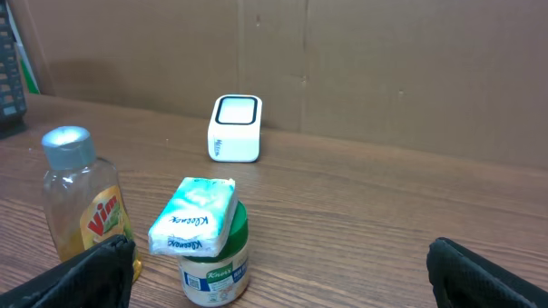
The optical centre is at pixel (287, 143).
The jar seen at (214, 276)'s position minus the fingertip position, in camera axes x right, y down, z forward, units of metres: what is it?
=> -0.062, 0.079, 0.155
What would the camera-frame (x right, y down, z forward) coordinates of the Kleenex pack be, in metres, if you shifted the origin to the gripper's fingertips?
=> -0.069, 0.027, 0.117
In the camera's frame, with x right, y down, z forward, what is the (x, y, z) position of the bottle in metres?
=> -0.164, 0.055, 0.237
